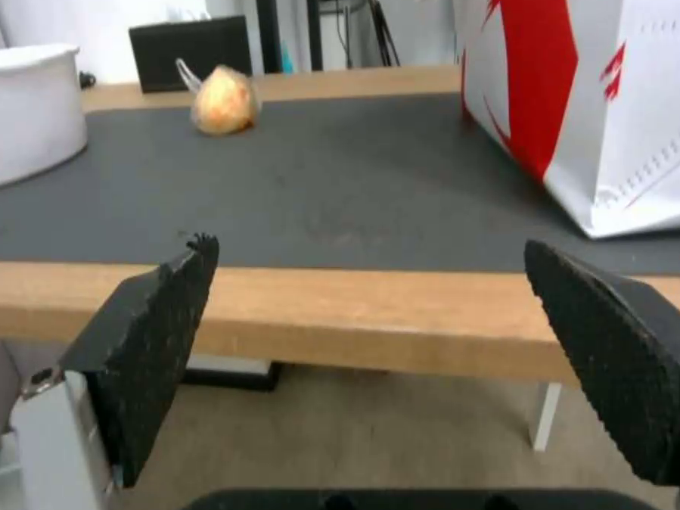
Operator: Check the photo: how much farther is the spot at pixel (289, 479) than the spot at pixel (528, 1)?
Robot: around 75.0 cm
Operator: How far off is the spot at pixel (451, 91) from whoever took this picture?
Robot: around 57.4 cm
Operator: 10 cm: is the spot at pixel (591, 232) farther than that from the camera? Answer yes or no.
Robot: yes
Operator: Check the photo: how much farther is the spot at pixel (190, 280) than the spot at pixel (86, 409)?
Robot: around 3.6 cm
Operator: Tell me how far into the scene the spot at pixel (302, 309) sits, measured from the camera.
Robot: around 23.4 cm
Operator: Work out how far the spot at pixel (190, 280) is from the spot at pixel (591, 232).
Robot: around 25.9 cm
